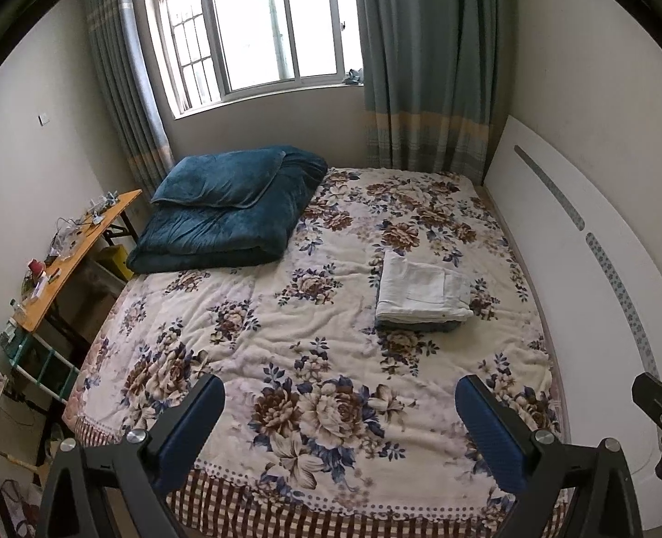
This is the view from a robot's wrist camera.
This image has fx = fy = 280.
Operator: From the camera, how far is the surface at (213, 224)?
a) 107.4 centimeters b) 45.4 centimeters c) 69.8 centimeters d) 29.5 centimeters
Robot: a
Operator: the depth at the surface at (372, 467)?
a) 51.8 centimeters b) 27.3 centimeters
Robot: a
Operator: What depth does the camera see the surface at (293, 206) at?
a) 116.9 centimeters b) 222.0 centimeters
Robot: a
